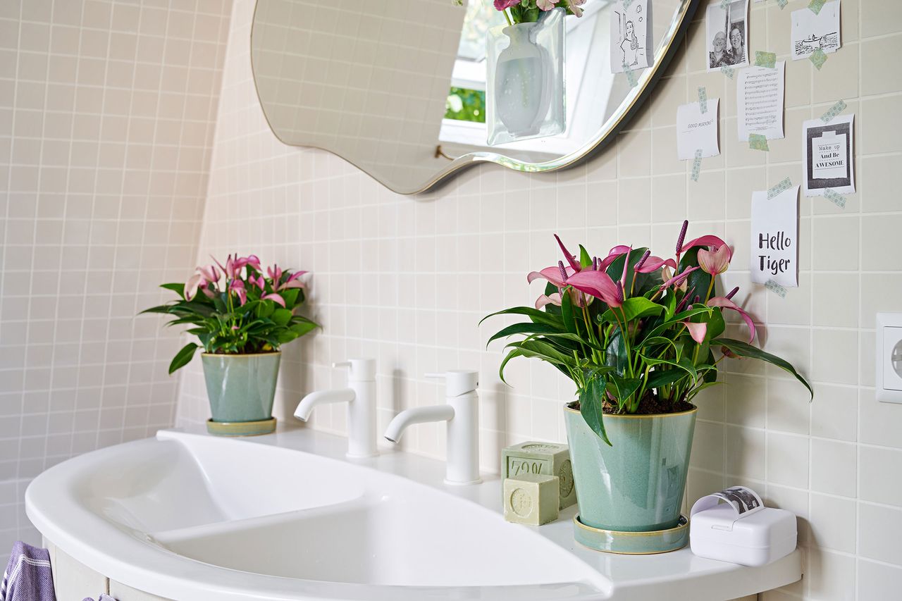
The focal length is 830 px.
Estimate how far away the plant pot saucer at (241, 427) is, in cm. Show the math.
Edges: (206, 428), (276, 426)
Physical size ≈ 14.0 cm
Size in pixels = √((276 - 206)² + (428 - 426)²) = 70 px
Depth = focal length × physical size / size in pixels = 830 × 14.0 / 70 = 166.0 cm
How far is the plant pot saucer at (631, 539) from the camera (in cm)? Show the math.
Edges: (574, 534), (689, 534)
Physical size ≈ 12.7 cm
Size in pixels = 689 - 574 = 115 px
Depth = focal length × physical size / size in pixels = 830 × 12.7 / 115 = 91.7 cm
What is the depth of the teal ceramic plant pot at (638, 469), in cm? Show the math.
Edges: (563, 415), (696, 415)
Physical size ≈ 14.6 cm
Size in pixels = 696 - 563 = 133 px
Depth = focal length × physical size / size in pixels = 830 × 14.6 / 133 = 91.1 cm
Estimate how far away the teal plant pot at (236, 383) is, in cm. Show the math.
Edges: (201, 359), (281, 359)
Physical size ≈ 15.9 cm
Size in pixels = 281 - 201 = 80 px
Depth = focal length × physical size / size in pixels = 830 × 15.9 / 80 = 165.0 cm
